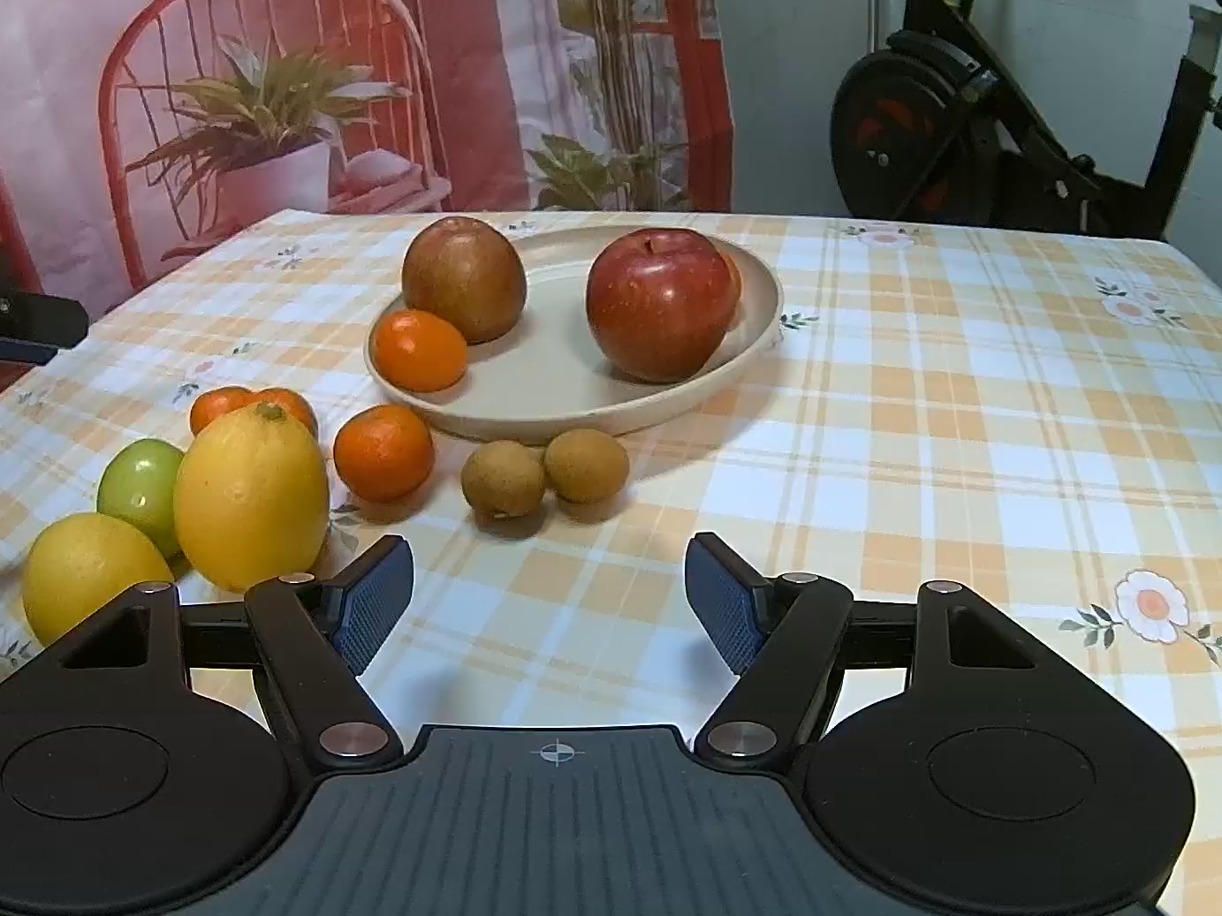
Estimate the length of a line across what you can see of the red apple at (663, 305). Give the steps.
True size ~ 5.8 cm
Endpoints: (586, 305), (734, 305)
Apparent size = 734 - 586 = 148 px
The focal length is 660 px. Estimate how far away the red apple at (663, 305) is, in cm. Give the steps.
Depth = focal length * true size / apparent size = 660 * 5.8 / 148 = 25.9 cm
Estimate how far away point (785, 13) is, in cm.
126.5
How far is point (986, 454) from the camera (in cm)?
20.7
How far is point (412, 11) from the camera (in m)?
0.703
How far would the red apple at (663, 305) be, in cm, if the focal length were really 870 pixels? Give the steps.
Depth = focal length * true size / apparent size = 870 * 5.8 / 148 = 34.1 cm
